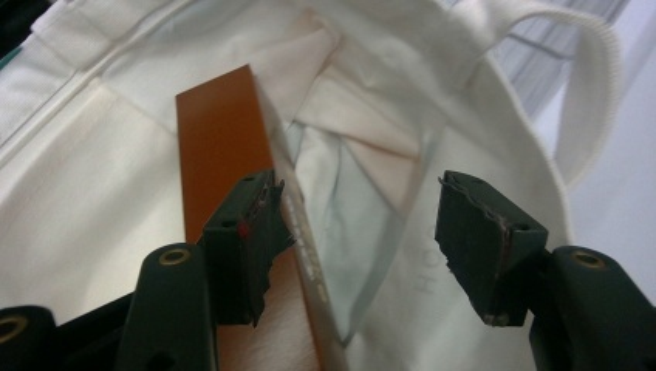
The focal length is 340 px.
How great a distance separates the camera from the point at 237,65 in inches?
8.98

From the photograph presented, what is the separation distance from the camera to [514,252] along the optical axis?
72mm

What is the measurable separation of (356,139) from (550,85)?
0.144 meters

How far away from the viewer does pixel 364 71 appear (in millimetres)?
210

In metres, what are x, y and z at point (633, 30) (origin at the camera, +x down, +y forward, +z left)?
(-0.114, 0.244, -0.223)

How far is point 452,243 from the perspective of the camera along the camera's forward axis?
9.4 cm

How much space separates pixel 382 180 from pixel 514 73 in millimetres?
132

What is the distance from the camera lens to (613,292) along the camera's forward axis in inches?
2.31

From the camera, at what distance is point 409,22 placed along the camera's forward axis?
148mm

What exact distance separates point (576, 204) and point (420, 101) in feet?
0.379

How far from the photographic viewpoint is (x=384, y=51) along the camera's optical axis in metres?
0.171

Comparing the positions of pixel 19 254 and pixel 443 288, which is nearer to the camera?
pixel 443 288

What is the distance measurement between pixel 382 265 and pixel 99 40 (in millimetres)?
207

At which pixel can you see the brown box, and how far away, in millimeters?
(220, 146), 172 millimeters

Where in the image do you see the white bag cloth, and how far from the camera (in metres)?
(93, 178), 0.195 metres

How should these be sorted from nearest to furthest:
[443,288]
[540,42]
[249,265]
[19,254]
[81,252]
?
1. [249,265]
2. [443,288]
3. [19,254]
4. [81,252]
5. [540,42]

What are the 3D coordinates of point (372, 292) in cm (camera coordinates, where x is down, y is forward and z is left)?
(6.0, 18.8, -2.5)

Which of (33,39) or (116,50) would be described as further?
(116,50)

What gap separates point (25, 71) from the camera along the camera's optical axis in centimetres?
18.1
